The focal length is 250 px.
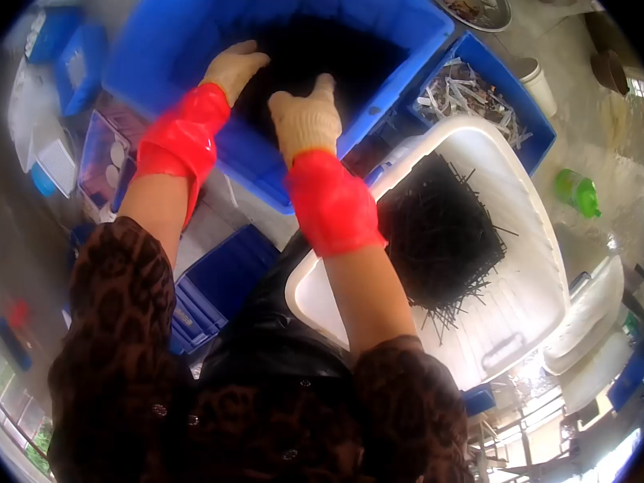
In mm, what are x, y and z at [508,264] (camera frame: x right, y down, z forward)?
(695, 78, 725)

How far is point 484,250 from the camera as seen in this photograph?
77.2 centimetres

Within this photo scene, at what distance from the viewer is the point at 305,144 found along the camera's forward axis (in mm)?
251

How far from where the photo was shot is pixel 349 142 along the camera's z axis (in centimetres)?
31.5

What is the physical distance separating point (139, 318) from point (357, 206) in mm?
232

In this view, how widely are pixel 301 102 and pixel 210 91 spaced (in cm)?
13.6

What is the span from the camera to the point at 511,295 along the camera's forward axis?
2.178 ft

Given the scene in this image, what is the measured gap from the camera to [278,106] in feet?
0.857

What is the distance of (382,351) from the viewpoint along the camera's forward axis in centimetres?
21.4

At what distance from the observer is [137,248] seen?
0.166 metres

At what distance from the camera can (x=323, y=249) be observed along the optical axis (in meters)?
0.275

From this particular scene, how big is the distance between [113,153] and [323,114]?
4.723 ft

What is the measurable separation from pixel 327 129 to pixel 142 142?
0.233 meters

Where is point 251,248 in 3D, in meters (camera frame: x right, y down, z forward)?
(-0.291, 0.029, 0.993)

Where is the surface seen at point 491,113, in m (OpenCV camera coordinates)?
(0.660, -0.504, 0.699)

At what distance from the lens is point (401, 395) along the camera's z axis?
0.173 metres

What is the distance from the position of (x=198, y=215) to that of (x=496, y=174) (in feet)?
4.227
